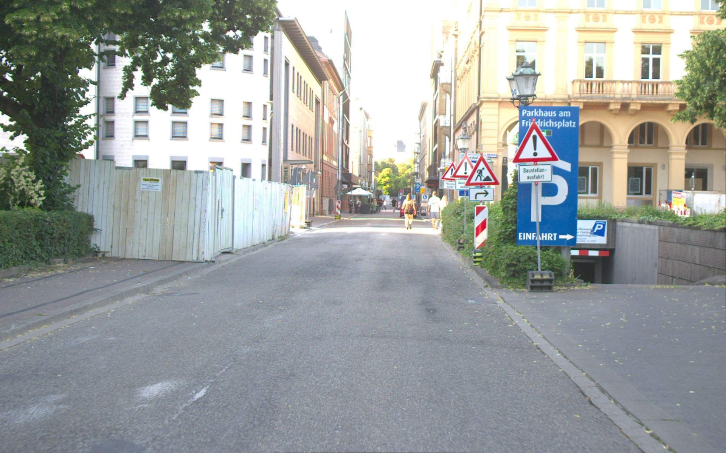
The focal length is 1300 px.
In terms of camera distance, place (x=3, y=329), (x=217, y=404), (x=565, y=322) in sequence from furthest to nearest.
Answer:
1. (x=565, y=322)
2. (x=3, y=329)
3. (x=217, y=404)

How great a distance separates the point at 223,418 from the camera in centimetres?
915

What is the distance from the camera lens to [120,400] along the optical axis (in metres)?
9.86

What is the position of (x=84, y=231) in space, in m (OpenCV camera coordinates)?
(-5.60, 0.18, 26.27)

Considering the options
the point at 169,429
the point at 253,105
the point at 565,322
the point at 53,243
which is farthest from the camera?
the point at 253,105

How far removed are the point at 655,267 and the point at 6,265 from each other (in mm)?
19161

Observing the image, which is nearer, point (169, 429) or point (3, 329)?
point (169, 429)

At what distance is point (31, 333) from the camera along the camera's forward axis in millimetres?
14330

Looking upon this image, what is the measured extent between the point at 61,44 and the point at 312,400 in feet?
61.8

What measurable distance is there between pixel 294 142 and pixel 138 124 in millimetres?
11135

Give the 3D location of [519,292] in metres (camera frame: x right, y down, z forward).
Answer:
(2.75, 1.22, 22.47)

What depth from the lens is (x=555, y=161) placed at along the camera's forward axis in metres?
23.0

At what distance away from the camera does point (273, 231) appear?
1630 inches

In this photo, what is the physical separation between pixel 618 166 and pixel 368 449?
70.9m

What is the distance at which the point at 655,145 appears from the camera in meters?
77.0

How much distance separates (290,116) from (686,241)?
4463 cm

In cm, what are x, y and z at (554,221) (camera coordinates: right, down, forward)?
(355, -1, 2373)

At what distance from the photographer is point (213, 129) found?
65854mm

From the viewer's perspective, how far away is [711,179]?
3043 inches

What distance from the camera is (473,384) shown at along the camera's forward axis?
36.9 ft

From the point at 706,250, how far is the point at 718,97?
350 inches

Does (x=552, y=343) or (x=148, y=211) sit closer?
(x=552, y=343)

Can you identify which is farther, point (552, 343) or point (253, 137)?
point (253, 137)
